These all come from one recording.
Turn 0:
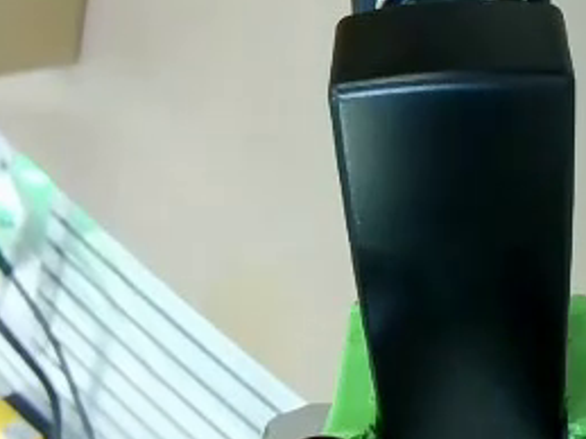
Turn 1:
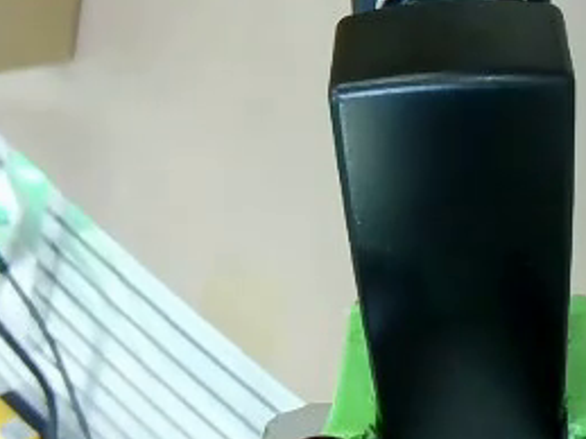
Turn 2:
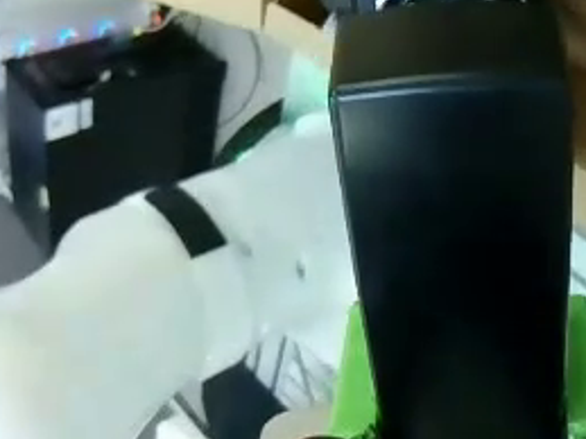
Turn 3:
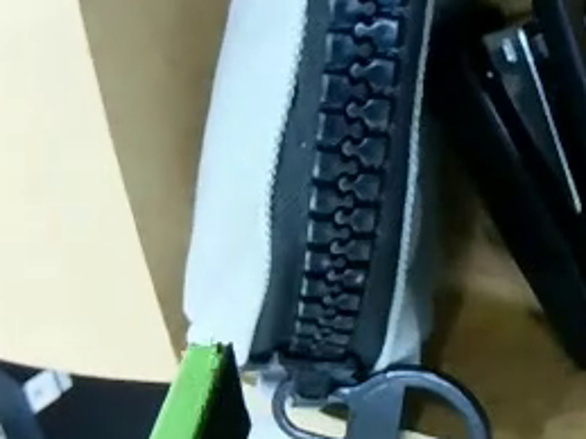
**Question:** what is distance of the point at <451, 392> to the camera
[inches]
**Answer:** 8.0 inches

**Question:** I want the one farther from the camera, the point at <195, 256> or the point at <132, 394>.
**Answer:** the point at <132, 394>

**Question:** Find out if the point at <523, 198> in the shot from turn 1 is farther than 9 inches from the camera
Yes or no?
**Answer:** no

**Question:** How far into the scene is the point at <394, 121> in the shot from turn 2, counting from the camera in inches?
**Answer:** 3.7 inches

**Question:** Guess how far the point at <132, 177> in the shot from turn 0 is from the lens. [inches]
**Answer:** 15.2 inches

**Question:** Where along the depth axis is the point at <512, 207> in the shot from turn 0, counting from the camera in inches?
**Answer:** 3.8 inches

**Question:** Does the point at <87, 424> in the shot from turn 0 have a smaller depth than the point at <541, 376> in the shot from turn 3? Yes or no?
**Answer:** no

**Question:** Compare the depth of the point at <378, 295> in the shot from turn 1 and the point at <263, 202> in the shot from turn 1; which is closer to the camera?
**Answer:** the point at <378, 295> in the shot from turn 1

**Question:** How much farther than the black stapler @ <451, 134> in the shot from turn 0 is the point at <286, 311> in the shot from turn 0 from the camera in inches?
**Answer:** 10.0 inches

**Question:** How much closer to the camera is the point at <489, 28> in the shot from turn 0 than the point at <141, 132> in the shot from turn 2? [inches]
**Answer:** 71.4 inches

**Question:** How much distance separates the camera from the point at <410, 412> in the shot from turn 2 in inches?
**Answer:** 4.6 inches

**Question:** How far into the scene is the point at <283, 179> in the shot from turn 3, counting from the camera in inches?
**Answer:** 6.8 inches

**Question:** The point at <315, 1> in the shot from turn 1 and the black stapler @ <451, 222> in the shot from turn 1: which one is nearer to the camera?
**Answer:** the black stapler @ <451, 222> in the shot from turn 1

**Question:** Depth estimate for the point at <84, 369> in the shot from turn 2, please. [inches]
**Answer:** 15.1 inches

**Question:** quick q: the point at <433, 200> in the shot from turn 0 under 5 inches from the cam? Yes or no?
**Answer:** yes

